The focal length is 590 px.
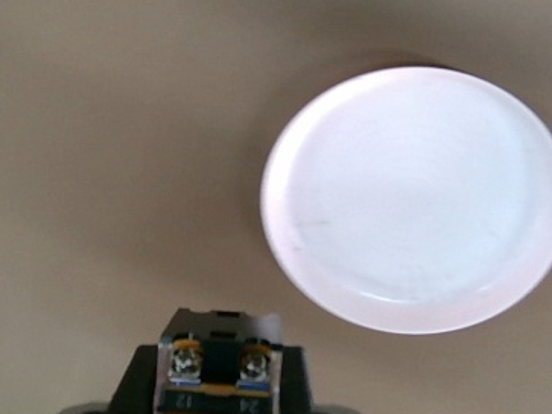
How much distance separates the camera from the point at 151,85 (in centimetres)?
38.1

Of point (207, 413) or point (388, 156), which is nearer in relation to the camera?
point (207, 413)

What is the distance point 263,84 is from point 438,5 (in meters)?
0.114

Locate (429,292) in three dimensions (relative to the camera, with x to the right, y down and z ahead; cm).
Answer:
(10.5, 5.9, 41.2)

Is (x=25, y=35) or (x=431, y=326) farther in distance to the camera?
(x=431, y=326)

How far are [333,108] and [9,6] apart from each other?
0.728ft

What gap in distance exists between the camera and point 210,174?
404mm

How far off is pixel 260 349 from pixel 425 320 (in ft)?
0.999

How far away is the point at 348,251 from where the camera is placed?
1.334 ft

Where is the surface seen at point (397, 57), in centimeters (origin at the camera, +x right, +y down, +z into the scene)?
(7.2, -8.9, 34.7)

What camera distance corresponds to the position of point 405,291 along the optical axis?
414 mm

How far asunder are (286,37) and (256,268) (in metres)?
0.170

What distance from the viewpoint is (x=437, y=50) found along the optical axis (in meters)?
0.341

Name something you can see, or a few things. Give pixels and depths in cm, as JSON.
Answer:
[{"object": "orange switch", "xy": [216, 402], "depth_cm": 12.6}, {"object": "plate", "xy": [415, 200], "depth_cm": 38.3}]

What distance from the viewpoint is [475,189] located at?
1.221 ft

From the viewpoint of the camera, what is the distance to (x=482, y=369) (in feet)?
1.444

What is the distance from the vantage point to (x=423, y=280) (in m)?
0.409

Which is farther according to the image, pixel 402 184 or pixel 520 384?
pixel 520 384
